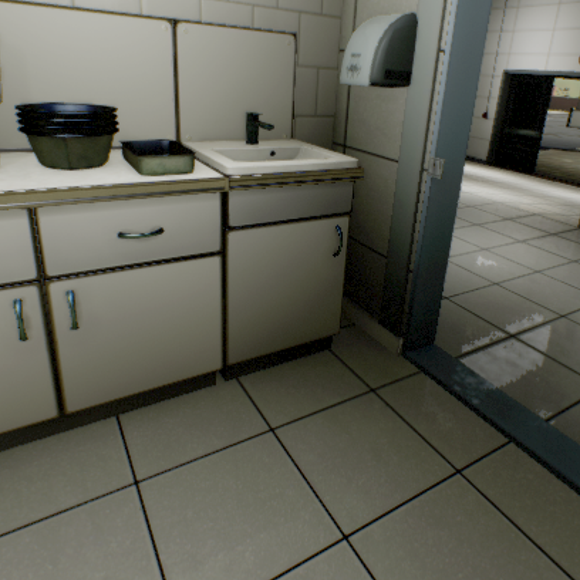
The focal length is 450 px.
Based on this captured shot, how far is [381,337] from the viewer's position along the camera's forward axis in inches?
95.1

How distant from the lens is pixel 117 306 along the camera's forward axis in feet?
5.53

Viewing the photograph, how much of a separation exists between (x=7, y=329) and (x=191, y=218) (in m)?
0.67

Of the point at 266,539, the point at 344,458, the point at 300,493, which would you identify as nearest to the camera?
the point at 266,539

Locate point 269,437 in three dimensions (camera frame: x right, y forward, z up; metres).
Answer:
(-0.07, 1.84, -0.55)

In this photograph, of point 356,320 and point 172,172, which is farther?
point 356,320

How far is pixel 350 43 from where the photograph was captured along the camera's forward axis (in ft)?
6.14

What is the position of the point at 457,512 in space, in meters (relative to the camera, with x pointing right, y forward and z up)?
(0.55, 1.56, -0.72)

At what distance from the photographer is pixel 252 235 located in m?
1.83

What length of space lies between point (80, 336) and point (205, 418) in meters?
0.58

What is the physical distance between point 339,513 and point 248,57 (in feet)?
6.28

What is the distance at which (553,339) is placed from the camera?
2.51 meters

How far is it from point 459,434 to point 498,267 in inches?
76.2

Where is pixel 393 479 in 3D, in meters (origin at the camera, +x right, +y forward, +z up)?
(0.37, 1.67, -0.65)

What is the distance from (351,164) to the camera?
1864 millimetres

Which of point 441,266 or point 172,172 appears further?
point 441,266

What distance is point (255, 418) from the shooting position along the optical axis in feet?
6.32

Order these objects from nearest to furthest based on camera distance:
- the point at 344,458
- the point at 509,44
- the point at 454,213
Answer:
the point at 344,458, the point at 454,213, the point at 509,44

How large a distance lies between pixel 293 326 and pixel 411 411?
0.63 meters

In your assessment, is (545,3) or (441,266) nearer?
(441,266)

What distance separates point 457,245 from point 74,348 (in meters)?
3.11

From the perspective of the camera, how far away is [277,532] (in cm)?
150

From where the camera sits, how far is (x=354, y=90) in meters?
2.22
